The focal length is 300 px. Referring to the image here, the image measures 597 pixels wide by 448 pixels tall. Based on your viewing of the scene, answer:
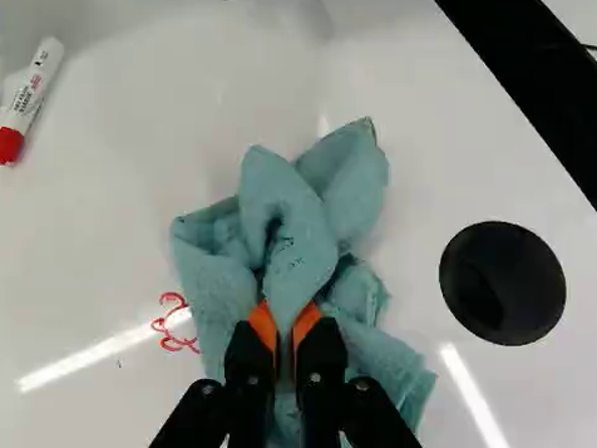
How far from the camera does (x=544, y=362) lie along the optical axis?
0.661ft

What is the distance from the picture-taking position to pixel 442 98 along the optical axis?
27.1 centimetres

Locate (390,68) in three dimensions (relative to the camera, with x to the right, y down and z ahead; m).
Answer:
(0.079, -0.134, 0.281)

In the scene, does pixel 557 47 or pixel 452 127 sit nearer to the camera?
pixel 452 127

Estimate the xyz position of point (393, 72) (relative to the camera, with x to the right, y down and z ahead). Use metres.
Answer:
(0.081, -0.130, 0.280)

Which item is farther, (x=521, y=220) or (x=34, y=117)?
(x=34, y=117)

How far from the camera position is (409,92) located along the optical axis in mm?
273

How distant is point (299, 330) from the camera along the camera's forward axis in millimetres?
141

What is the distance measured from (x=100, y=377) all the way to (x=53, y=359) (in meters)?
0.039

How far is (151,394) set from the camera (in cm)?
19.1

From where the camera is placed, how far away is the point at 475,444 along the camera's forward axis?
0.183m

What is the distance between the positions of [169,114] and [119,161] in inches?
2.27

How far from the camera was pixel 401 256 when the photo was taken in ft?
0.739

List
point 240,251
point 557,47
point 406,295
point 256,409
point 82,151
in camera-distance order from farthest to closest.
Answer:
point 557,47 → point 82,151 → point 406,295 → point 240,251 → point 256,409

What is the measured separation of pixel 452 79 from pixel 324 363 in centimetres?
26.8

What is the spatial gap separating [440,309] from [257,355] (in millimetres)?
150

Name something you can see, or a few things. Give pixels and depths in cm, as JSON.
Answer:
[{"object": "red squiggle", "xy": [176, 343], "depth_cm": 20.2}, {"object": "white desk", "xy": [100, 249], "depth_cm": 22.4}, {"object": "crumpled green towel", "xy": [218, 277], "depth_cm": 17.9}, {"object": "round black disc", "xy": [501, 282], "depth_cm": 21.8}, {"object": "red-capped marker", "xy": [30, 97], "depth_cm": 25.4}]

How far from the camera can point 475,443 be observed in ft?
0.602
